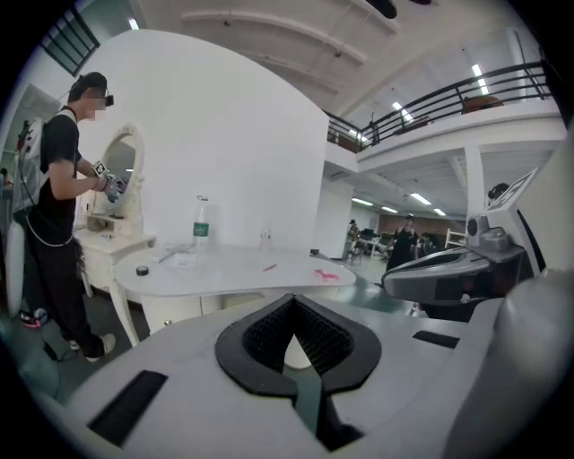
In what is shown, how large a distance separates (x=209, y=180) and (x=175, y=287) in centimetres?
69.8

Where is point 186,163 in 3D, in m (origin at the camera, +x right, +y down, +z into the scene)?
(-0.685, -0.434, 0.718)

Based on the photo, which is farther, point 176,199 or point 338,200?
point 338,200

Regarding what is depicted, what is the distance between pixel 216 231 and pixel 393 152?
9.705ft

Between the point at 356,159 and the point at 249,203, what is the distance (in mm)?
3029

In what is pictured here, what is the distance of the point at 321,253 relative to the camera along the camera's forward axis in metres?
4.174

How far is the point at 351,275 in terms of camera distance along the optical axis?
26.67 inches

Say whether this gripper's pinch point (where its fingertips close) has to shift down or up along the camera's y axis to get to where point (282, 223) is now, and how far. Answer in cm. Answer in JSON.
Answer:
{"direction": "up", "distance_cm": 9.2}

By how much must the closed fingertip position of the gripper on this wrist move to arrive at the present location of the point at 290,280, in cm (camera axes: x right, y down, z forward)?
(-0.5, 16.2, 43.5)

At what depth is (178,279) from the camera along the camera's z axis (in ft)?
1.218

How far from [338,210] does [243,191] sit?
12.544 ft

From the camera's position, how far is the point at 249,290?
43.3 centimetres

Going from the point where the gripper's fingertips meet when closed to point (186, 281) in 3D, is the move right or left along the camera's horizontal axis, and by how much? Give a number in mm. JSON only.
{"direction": "left", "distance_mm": 358}

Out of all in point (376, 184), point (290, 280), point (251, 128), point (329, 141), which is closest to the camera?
point (290, 280)

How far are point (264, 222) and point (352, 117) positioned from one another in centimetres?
602.2

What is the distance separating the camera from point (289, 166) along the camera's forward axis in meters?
0.941

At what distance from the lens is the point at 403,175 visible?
2.684m

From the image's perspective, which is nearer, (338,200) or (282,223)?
(282,223)

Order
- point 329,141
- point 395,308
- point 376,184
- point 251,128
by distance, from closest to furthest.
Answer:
point 251,128 → point 395,308 → point 329,141 → point 376,184

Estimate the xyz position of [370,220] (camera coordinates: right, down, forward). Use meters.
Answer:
(3.611, -0.352, 5.483)

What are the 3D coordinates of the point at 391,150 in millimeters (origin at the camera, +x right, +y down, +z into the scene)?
(1874, -1452, 1931)

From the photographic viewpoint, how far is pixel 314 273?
2.102ft

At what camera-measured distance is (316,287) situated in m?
0.527

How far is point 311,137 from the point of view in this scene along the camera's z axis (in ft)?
3.175

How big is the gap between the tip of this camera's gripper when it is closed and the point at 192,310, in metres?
0.515

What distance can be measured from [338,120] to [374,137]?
3.153 ft

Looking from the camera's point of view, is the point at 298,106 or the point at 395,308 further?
the point at 395,308
